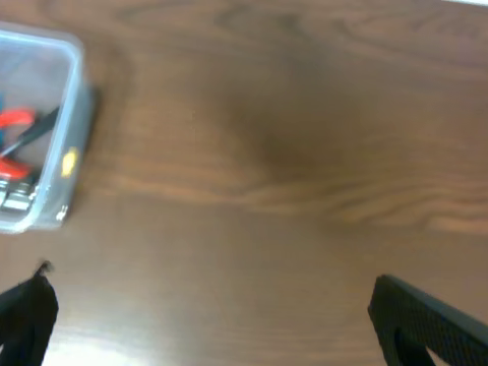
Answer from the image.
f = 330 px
The hand-frame displacement from the fingertips to the container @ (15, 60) is 0.211m left, 0.044m up and 0.300m forward.
